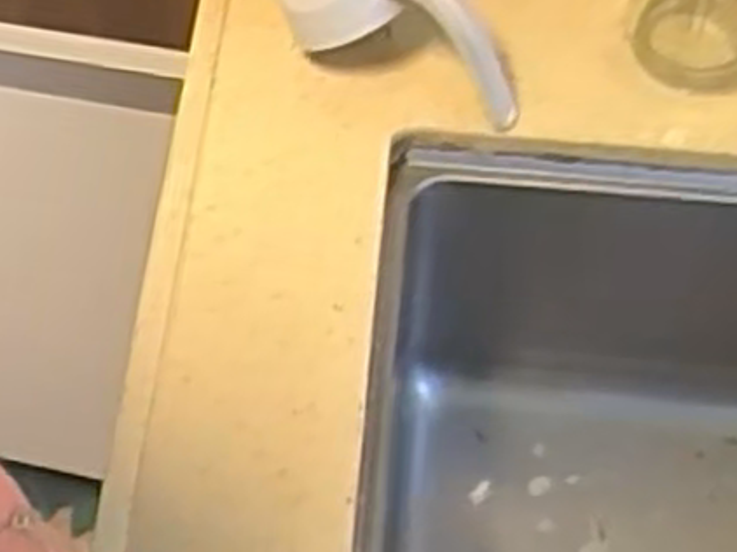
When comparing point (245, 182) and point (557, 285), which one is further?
point (557, 285)

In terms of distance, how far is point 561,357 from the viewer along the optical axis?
0.815 m

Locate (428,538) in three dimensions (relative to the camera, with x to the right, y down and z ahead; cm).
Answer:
(3.5, 15.6, 79.3)

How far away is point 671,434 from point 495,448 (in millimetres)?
106

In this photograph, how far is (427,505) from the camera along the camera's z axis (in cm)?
80.4

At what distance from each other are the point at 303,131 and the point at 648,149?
17.1 cm

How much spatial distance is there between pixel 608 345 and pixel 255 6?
0.957 ft

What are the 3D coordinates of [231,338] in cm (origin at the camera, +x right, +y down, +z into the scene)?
(-6.2, 2.8, 59.6)

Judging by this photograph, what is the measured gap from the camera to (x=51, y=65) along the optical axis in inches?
29.90

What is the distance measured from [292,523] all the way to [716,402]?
352 mm

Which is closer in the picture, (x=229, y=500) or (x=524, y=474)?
(x=229, y=500)

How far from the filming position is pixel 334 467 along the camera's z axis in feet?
1.873

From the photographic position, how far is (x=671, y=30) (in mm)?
692

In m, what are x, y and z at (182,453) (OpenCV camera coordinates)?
(-0.081, 0.078, 0.571)

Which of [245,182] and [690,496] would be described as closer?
[245,182]

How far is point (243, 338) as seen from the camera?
59.7 cm

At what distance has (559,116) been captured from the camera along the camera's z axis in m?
0.694

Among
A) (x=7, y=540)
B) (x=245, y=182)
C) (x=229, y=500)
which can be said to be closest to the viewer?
(x=7, y=540)

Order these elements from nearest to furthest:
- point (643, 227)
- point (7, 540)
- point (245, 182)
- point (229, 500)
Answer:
1. point (7, 540)
2. point (229, 500)
3. point (245, 182)
4. point (643, 227)

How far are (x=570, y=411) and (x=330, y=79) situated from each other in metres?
0.274

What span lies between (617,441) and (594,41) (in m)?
0.254

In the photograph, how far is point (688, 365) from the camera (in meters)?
0.812

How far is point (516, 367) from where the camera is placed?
32.18 inches
